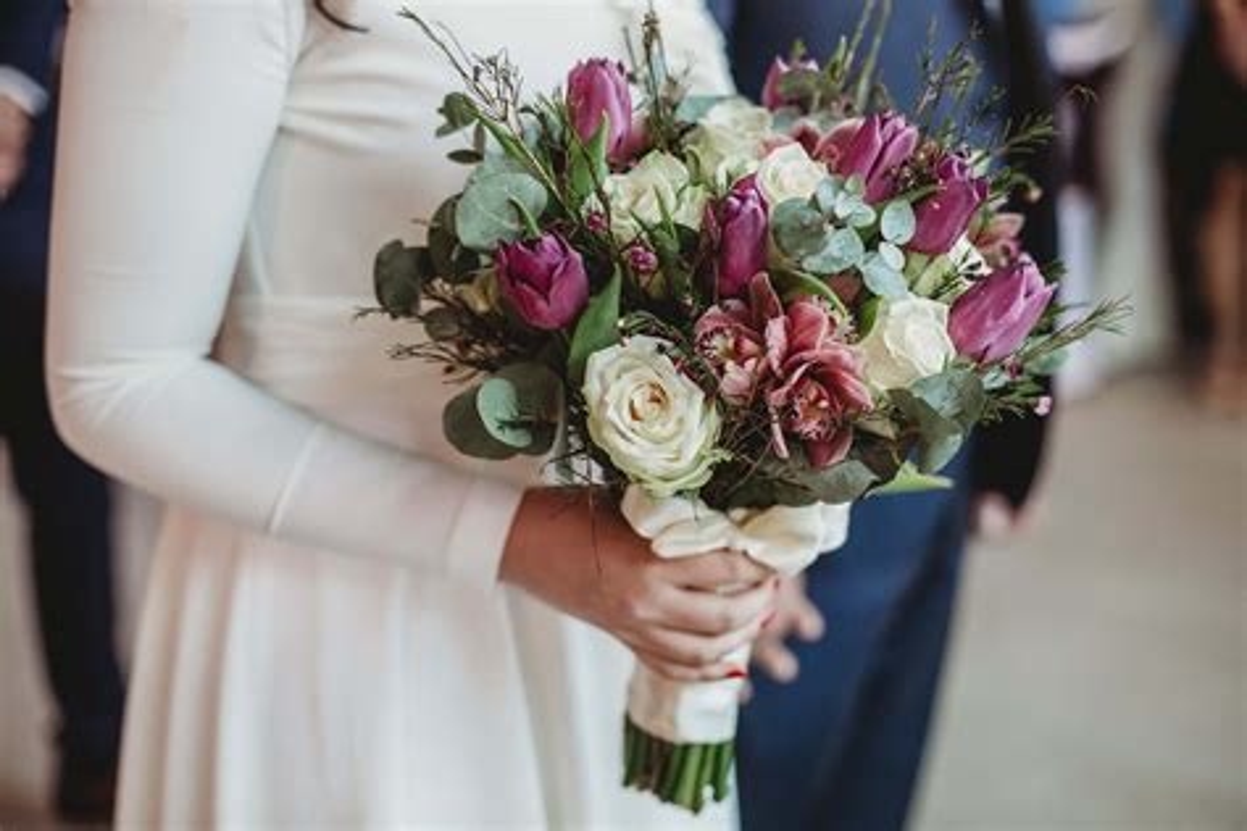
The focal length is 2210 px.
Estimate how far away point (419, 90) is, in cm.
107.5
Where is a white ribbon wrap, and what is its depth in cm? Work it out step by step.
Location: (701, 537)
Endpoints: (661, 737), (753, 511)
Span in the image = √((753 − 661)² + (737 − 511)²) = 244 px
Real span ≈ 11.9 cm
Depth = focal length × real span / span in the image = 2210 × 11.9 / 244 = 107.8 cm
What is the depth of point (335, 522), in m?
1.101
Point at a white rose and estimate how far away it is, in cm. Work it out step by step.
Location: (651, 416)
Endpoints: (606, 351), (695, 487)
Span in the image = √((695 − 606)² + (487 − 351)²) = 163 px
Real span ≈ 7.2 cm
Depth = focal length × real span / span in the image = 2210 × 7.2 / 163 = 97.6 cm
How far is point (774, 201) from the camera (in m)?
0.999
